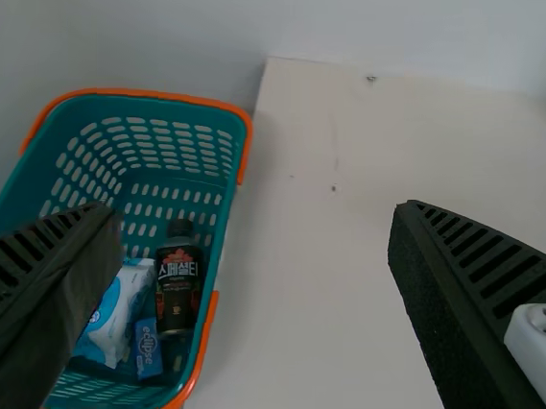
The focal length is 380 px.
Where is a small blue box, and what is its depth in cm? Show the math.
Location: (148, 349)
Opposite edges: (144, 319), (150, 376)
Size in the image = sqrt((150 - 144)^2 + (376 - 319)^2) = 57 px
True size: about 7.4 cm
Distance from the camera = focal length * true size / size in the image = 380 * 7.4 / 57 = 49.3 cm
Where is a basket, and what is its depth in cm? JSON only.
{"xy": [162, 156], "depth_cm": 61.4}
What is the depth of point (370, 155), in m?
0.527
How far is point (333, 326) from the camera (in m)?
0.418
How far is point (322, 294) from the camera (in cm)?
43.5
